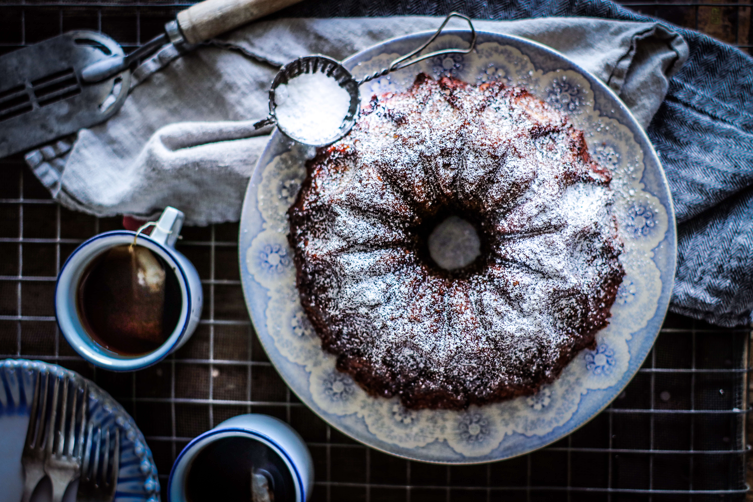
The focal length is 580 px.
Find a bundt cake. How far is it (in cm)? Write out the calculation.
Position in the image: (478, 297)
Edges: (351, 374), (562, 114)
Span in pixels = sqrt((562 - 351)**2 + (374 - 114)**2) = 335 px
Real span ~ 22.3 cm
Distance = focal length * real span / span in pixels = 580 * 22.3 / 335 = 38.6 cm
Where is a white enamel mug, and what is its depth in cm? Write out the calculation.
Position in the image: (160, 249)
Edges: (68, 342), (183, 217)
Span in pixels = sqrt((183 - 68)**2 + (342 - 217)**2) = 170 px
Real span ~ 12.1 cm
Distance = focal length * real span / span in pixels = 580 * 12.1 / 170 = 41.3 cm
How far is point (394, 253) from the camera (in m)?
0.40
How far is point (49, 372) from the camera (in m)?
0.45
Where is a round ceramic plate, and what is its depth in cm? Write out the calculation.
Position in the image: (580, 374)
Edges: (290, 386), (652, 148)
Span in pixels = sqrt((652 - 290)**2 + (386 - 148)**2) = 433 px
Real span ~ 30.8 cm
Distance = focal length * real span / span in pixels = 580 * 30.8 / 433 = 41.3 cm
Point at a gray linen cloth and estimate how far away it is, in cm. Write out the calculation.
Position in the image: (229, 93)
Edges: (31, 161), (663, 25)
Span in pixels = sqrt((663 - 31)**2 + (161 - 25)**2) = 646 px
Real span ~ 50.6 cm
Distance = focal length * real span / span in pixels = 580 * 50.6 / 646 = 45.4 cm
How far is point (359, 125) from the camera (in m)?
0.40
